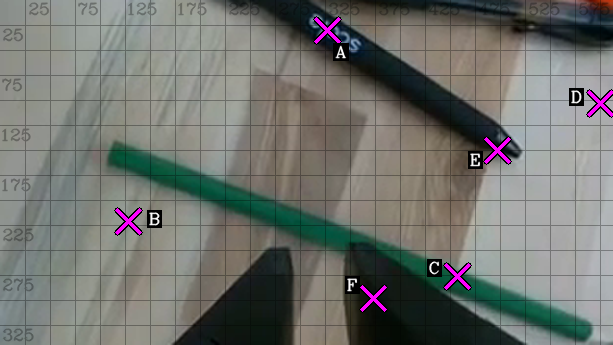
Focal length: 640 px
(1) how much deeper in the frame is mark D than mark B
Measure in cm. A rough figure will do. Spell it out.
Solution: five centimetres
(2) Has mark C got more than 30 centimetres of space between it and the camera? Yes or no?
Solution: no
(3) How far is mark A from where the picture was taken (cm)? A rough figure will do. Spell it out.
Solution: twenty-one centimetres
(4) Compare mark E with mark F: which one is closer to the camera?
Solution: mark F
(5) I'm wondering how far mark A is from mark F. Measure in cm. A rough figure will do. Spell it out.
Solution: fourteen centimetres
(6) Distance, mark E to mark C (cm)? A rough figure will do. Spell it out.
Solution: five centimetres
